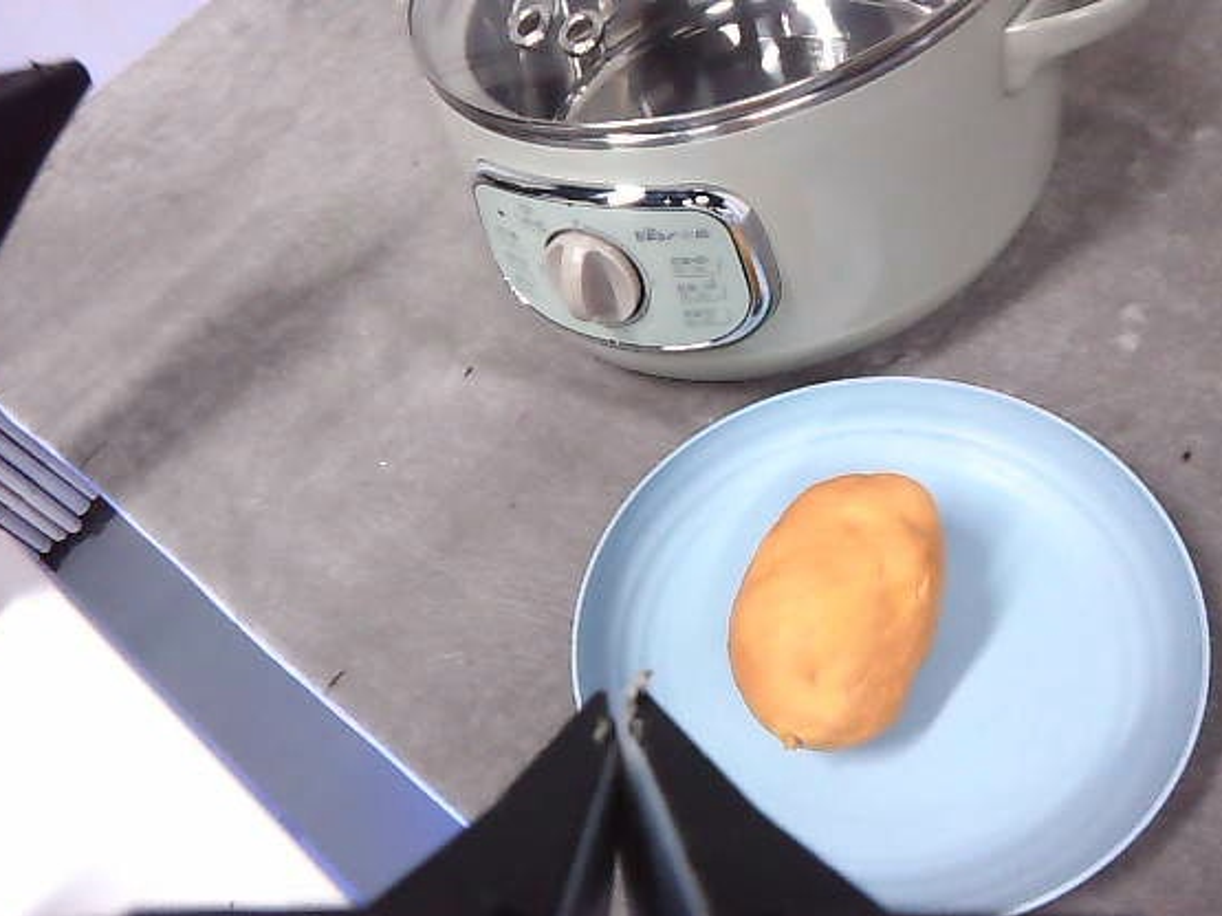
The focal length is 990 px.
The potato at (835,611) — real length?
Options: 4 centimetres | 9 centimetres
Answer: 9 centimetres
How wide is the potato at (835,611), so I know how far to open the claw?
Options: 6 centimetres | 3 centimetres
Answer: 6 centimetres
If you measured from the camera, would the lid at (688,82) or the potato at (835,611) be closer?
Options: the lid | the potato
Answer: the potato
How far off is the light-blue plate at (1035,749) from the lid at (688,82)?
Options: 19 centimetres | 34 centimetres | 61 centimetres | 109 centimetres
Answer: 34 centimetres
